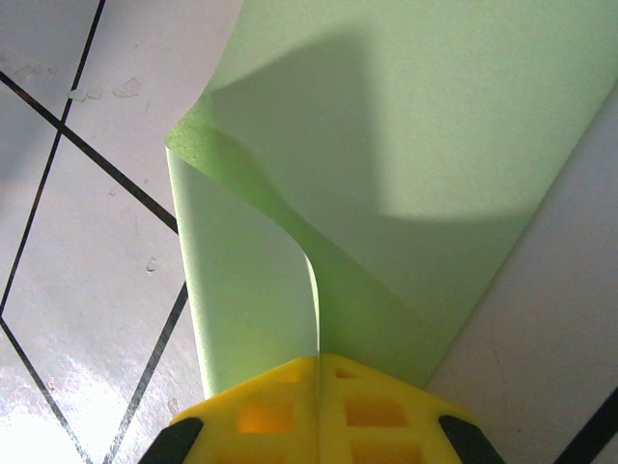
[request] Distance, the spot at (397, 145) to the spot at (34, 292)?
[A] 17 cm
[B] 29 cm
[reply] A
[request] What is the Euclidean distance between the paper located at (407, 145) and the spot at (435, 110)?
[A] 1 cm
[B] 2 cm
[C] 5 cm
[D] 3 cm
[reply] A
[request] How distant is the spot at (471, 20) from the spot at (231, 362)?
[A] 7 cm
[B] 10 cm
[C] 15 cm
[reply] B
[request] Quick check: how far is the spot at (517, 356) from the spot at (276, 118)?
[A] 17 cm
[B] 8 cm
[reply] B
